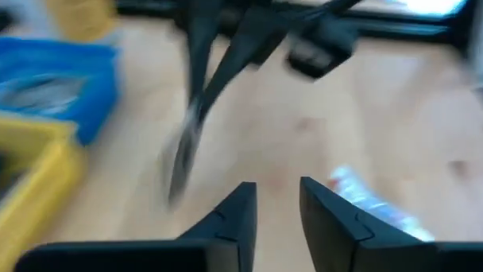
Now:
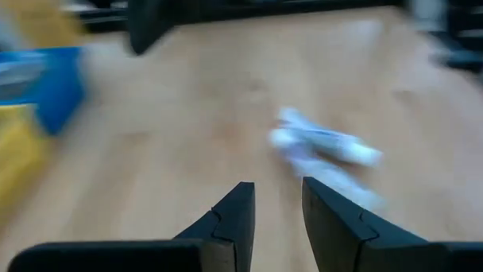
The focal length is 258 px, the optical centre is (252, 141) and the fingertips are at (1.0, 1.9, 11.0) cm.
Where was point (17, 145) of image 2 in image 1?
[57, 168]
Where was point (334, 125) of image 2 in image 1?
[386, 191]
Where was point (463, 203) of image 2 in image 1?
out of view
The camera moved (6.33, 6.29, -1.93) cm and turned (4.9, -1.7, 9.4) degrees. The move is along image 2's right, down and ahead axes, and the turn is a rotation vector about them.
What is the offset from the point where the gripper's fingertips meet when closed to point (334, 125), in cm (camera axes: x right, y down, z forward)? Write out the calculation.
In image 1: (386, 191)
Lens distortion: small
Corrected for the turn = (386, 191) rotated by (-4.9, 1.7, -9.4) degrees = (407, 191)
Disparity in x = 407 − 334 = 73 px
Pixels from centre = 407 − 252 = 155 px
Depth = (focal length × move right − pixels from centre × move ahead) ÷ disparity = (258 × 6.33 − 155 × (-1.93)) ÷ 73 = (1633.14 − (-299.15)) ÷ 73 = 1932.29 ÷ 73 = 26.5 cm
Right of the camera = (x − centre x) × depth ÷ focal length = (334 − 252) × 26.5 ÷ 258 = 8.4 cm
Down from the camera = (y − centre y) × depth ÷ focal length = (125 − 141) × 26.5 ÷ 258 = -1.6 cm
Offset = (right, down, depth) − fingertips = (8.4, -1.6, 26.5) − (1.0, 1.9, 11.0) = (7.4, -3.5, 15.5) cm
Between the fingers? no
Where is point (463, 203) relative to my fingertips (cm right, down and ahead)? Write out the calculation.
In image 1: out of view, so can't triangulate
Depth ≈ 18.8 cm
Right of the camera ≈ 15.6 cm
Down from the camera ≈ 4.5 cm
Offset = (right, down, depth) − fingertips = (15.6, 4.5, 18.8) − (1.0, 1.9, 11.0) = (14.6, 2.6, 7.8) cm
Between the fingers? no
